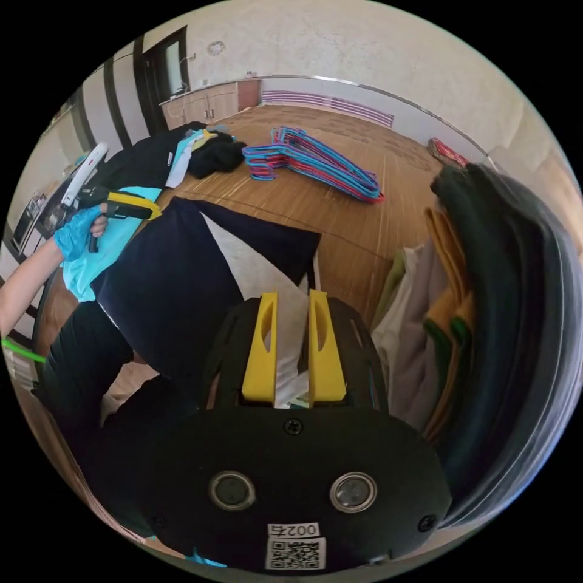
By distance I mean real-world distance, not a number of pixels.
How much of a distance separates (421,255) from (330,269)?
163mm

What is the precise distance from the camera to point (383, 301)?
0.266m

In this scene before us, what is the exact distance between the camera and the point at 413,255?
0.797 feet

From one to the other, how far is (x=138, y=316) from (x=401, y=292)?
0.447 meters

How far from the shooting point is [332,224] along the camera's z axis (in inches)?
13.94

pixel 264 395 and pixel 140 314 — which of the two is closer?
pixel 264 395

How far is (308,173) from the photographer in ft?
1.374

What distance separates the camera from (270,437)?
42 mm

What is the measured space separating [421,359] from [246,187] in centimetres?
50.3

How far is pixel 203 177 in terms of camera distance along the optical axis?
1.367 ft

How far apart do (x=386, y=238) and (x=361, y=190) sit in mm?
127

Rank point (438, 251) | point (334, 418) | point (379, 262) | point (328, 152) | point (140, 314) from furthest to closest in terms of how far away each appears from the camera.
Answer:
1. point (328, 152)
2. point (379, 262)
3. point (140, 314)
4. point (438, 251)
5. point (334, 418)

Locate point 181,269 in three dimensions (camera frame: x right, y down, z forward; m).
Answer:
(-0.197, -0.049, 0.271)

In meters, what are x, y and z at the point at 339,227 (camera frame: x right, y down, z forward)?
(0.109, -0.152, 0.352)

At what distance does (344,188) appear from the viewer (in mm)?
396

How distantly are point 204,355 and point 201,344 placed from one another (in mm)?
18

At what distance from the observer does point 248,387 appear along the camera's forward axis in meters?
0.062

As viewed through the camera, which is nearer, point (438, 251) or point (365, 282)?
point (438, 251)

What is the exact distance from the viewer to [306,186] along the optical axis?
16.13 inches

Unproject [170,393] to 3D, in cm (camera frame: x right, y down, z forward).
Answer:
(-18.6, 15.0, 20.2)

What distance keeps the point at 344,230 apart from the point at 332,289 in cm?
15.2

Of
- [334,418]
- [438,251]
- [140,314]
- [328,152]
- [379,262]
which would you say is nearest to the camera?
[334,418]

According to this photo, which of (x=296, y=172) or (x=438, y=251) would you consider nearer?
(x=438, y=251)
